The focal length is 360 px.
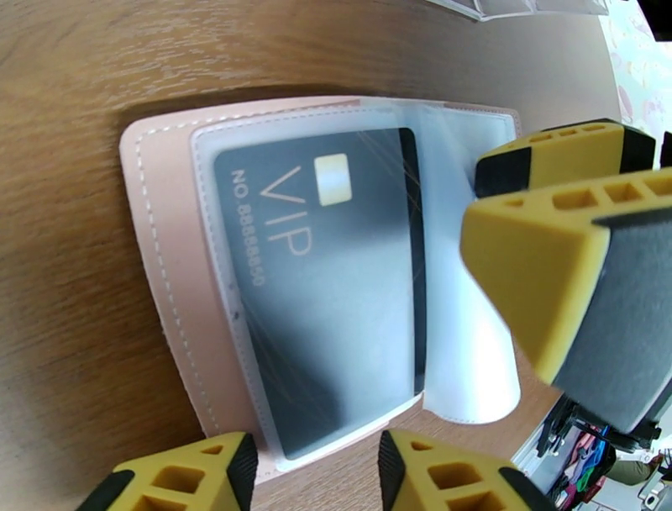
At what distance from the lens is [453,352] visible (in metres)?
0.116

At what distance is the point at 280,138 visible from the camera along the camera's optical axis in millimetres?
77

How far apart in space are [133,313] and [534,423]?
31.6 centimetres

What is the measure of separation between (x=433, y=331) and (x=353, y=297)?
0.127 feet

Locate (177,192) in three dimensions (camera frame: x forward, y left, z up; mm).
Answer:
(68, 30, 15)

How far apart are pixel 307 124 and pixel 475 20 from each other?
0.344 feet

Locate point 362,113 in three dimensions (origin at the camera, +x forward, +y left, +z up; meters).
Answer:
(0.088, -0.011, 0.040)

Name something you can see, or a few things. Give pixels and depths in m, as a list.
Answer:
- black VIP credit card [336,295]: 0.092 m
- pale pink card holder [168,278]: 0.071 m

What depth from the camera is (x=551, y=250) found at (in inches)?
2.15

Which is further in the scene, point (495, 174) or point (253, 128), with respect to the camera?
point (495, 174)

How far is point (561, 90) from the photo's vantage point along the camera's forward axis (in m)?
0.171

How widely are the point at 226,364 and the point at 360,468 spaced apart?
8.0cm

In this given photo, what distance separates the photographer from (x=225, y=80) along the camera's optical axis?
0.070 meters

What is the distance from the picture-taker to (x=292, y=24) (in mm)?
75

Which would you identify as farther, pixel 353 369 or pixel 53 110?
pixel 353 369

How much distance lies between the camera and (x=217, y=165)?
0.071 meters

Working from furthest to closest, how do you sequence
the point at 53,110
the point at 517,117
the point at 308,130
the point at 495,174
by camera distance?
the point at 517,117 → the point at 495,174 → the point at 308,130 → the point at 53,110

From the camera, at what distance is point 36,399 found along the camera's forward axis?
57 millimetres
